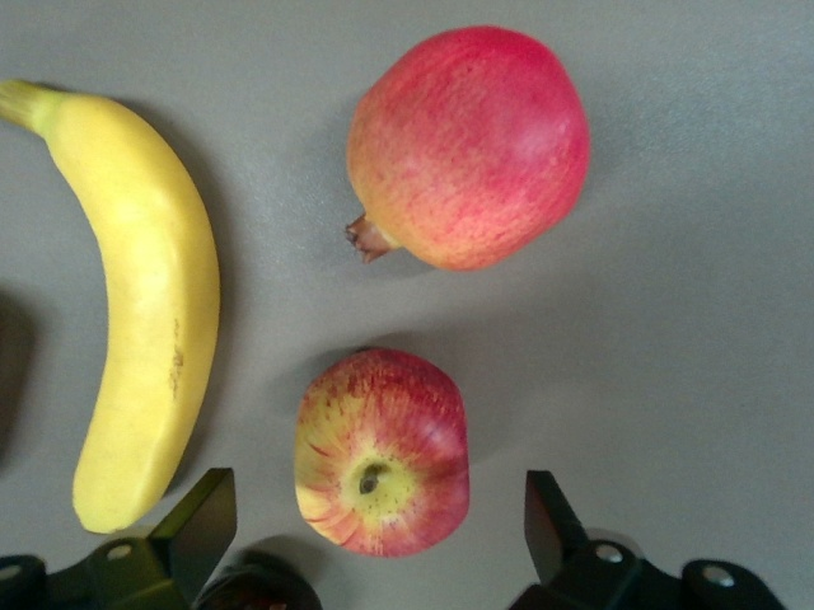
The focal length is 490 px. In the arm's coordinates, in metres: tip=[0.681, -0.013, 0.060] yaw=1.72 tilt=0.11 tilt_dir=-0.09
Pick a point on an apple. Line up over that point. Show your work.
Apple: at (380, 451)
Going straight down, the gripper lands at: (381, 487)
Gap right in the image: about 0.001 m
Gap up in the image: about 0.015 m
Image right, in the arm's axes = (cos(yaw), sin(yaw)) = (cos(1.72), sin(1.72)) = (-0.149, 0.989)
Image up, in the arm's axes = (-sin(yaw), cos(yaw)) = (-0.989, -0.149)
Move = gap right * image right + gap up * image up = 0.001 * (-0.149, 0.989) + 0.015 * (-0.989, -0.149) = (-0.015, -0.001) m
Target = tip + move = (0.681, -0.013) + (-0.015, -0.001) = (0.666, -0.014) m
Length of the move = sqrt((-0.015)^2 + (-0.001)^2) = 0.015 m
Lined up to begin with (within 0.02 m)? 0.015 < 0.02, so yes
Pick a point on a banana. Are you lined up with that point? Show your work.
Banana: at (137, 300)
Going straight down, the gripper lands at: (381, 487)
Gap right in the image: about -0.088 m
Gap up in the image: about 0.064 m
Image right, in the arm's axes = (cos(yaw), sin(yaw)) = (cos(1.72), sin(1.72)) = (-0.149, 0.989)
Image up, in the arm's axes = (-sin(yaw), cos(yaw)) = (-0.989, -0.149)
Move = gap right * image right + gap up * image up = -0.088 * (-0.149, 0.989) + 0.064 * (-0.989, -0.149) = (-0.050, -0.097) m
Target = tip + move = (0.681, -0.013) + (-0.050, -0.097) = (0.631, -0.110) m
Length of the move = sqrt((-0.050)^2 + (-0.097)^2) = 0.109 m
Lined up (within 0.02 m)? 0.109 >= 0.02, so no
